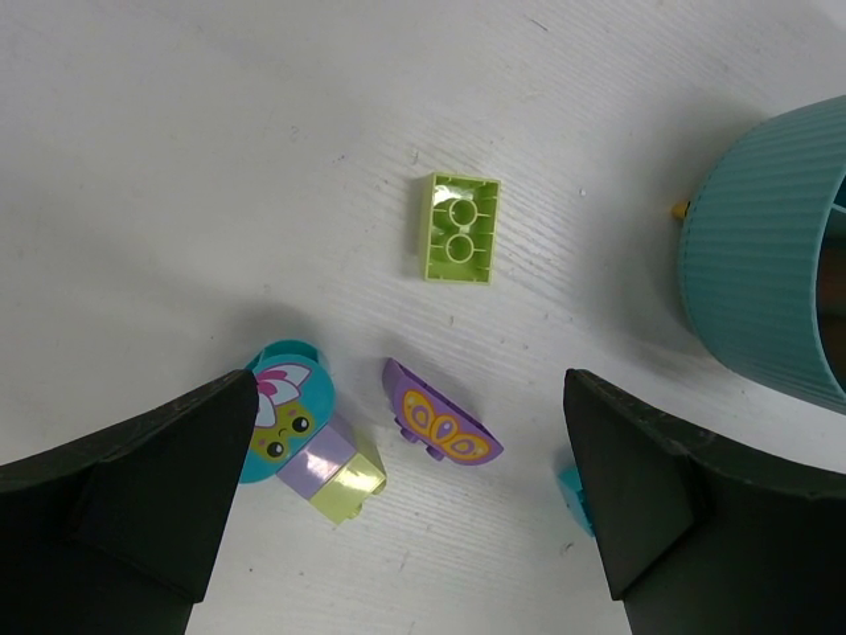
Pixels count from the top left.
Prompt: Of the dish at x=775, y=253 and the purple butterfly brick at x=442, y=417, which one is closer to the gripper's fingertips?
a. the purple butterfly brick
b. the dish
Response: a

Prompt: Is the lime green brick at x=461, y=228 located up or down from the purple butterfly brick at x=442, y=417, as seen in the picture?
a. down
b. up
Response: b

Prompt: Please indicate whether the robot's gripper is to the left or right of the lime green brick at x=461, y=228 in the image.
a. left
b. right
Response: a

